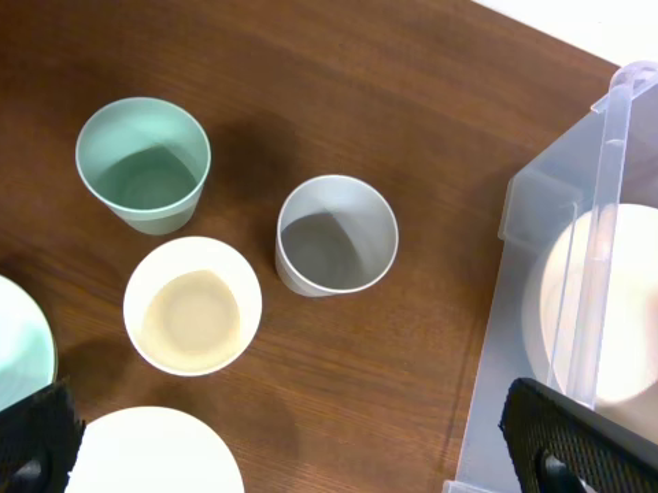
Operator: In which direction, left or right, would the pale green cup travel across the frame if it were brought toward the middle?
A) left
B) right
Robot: B)
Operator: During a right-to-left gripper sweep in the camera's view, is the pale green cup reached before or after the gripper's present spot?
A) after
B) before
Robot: A)
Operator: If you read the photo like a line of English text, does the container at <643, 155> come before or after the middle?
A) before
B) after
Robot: B)
